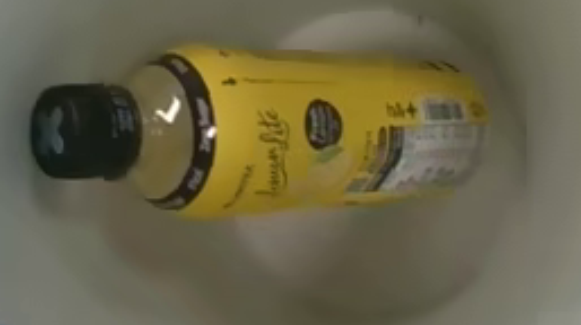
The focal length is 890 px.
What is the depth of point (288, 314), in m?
0.405
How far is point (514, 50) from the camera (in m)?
0.383
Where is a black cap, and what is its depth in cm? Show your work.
Position in the image: (64, 132)
Edges: (30, 132), (139, 132)
Size in pixels = 139 - 30 = 109 px
Actual size ≈ 3.3 cm
Distance from the camera = focal length · actual size / size in pixels = 890 · 3.3 / 109 = 26.9 cm
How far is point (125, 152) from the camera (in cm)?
27.2
